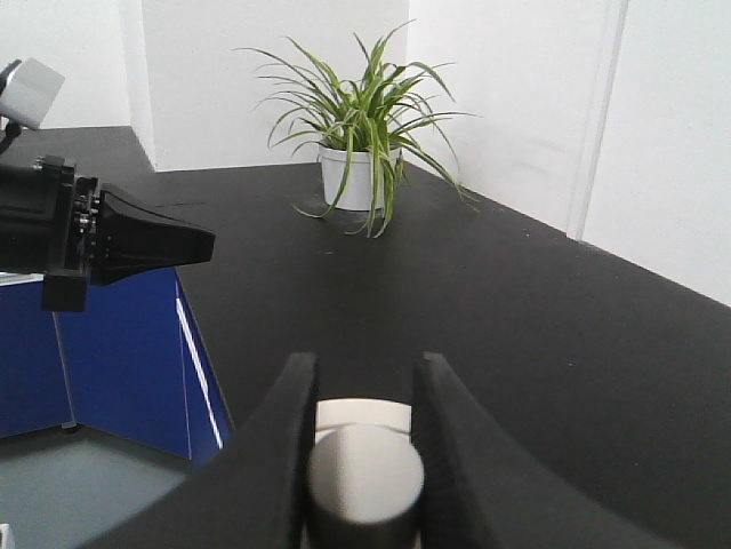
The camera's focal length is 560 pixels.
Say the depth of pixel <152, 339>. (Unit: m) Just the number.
1.31
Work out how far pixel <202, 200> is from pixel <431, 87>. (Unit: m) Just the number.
0.66
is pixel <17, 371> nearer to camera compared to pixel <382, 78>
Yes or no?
No.
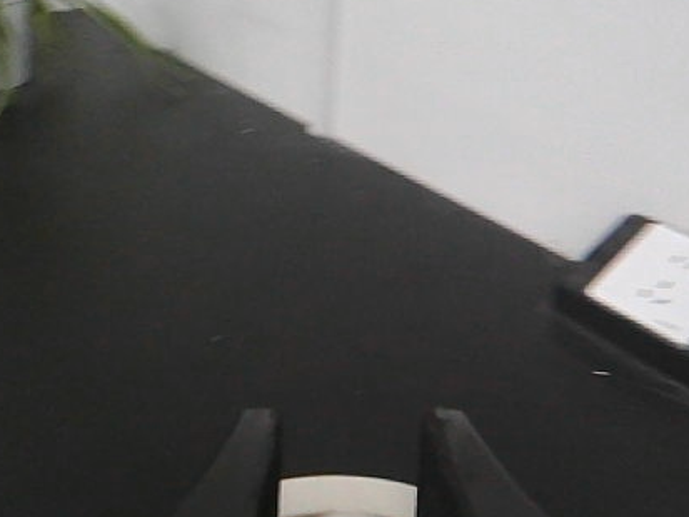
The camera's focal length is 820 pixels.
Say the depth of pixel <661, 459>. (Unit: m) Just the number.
0.51
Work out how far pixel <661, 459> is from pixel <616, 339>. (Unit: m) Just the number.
0.13
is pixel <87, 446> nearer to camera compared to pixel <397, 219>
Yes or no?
Yes.
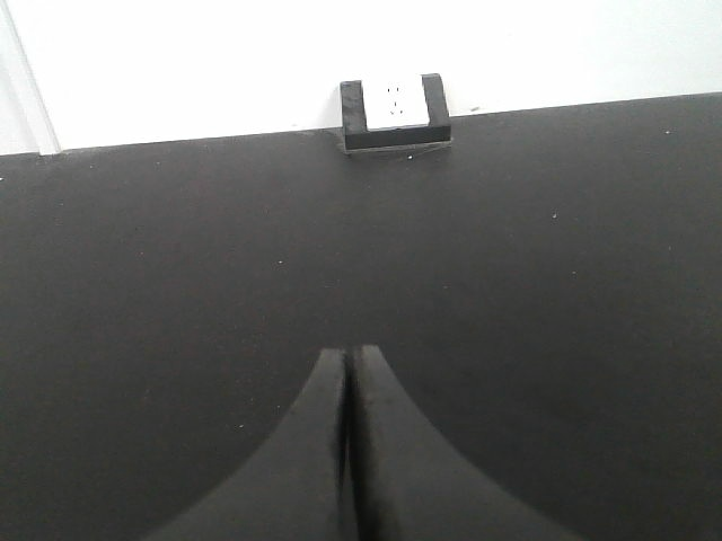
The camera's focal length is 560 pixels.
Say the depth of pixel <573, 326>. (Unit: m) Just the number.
0.44
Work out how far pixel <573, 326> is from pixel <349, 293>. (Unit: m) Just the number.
0.19
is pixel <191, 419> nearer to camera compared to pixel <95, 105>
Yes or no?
Yes.
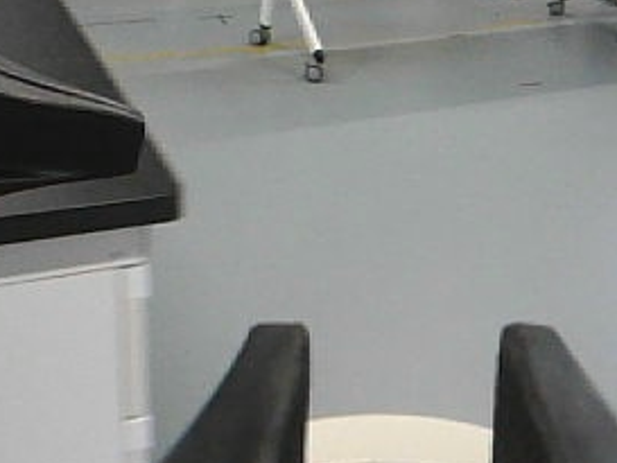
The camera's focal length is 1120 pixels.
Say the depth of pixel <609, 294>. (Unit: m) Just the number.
2.35
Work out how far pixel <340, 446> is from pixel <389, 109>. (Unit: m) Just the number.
3.25
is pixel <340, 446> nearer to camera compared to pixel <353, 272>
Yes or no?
Yes.
